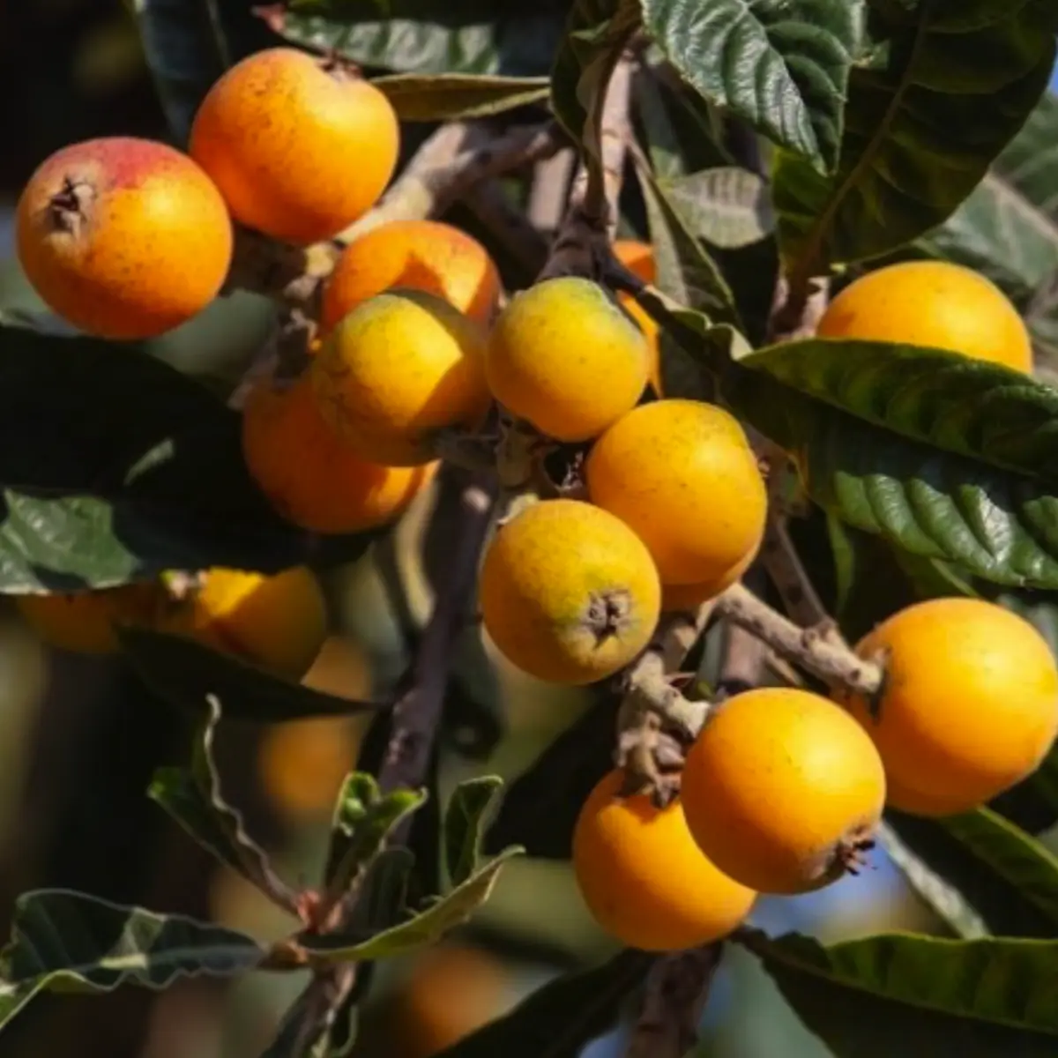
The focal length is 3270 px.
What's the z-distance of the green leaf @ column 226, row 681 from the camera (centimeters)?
That's 64.6 centimeters.
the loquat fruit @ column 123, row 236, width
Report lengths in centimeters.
3.6 centimeters, roughly.
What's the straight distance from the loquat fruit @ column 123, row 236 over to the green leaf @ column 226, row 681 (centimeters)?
It's about 10.3 centimeters.
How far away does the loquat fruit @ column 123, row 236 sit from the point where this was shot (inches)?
About 23.0 inches.
